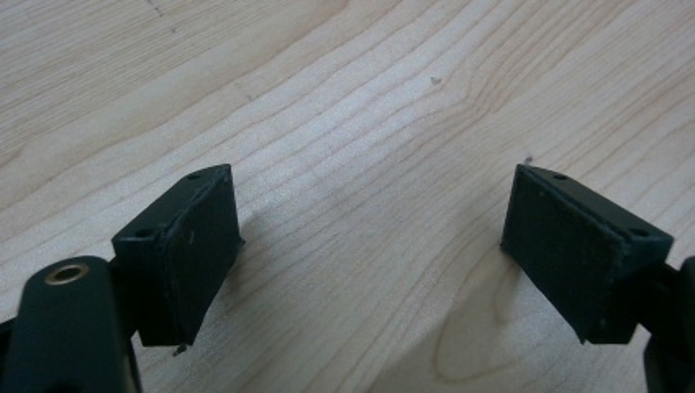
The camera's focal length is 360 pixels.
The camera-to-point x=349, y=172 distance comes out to 122 mm.
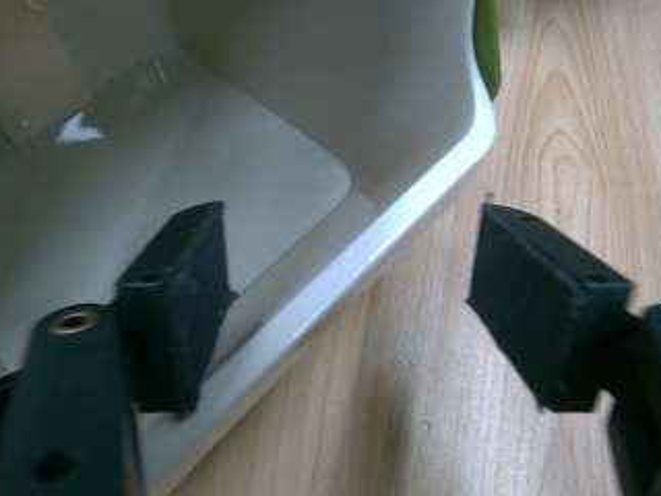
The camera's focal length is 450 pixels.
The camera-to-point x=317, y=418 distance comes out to 134 mm.
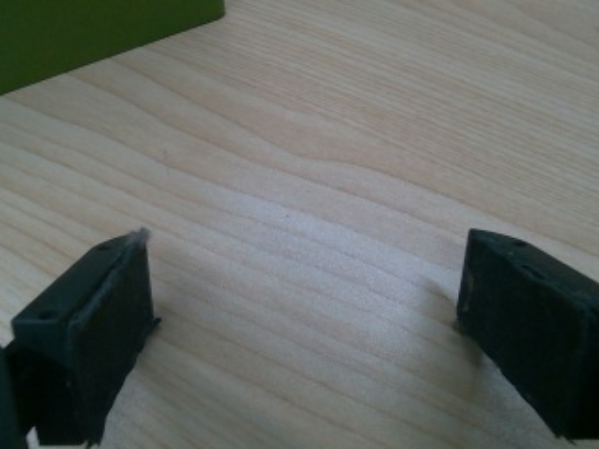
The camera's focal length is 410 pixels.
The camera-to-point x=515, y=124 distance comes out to 176 mm.
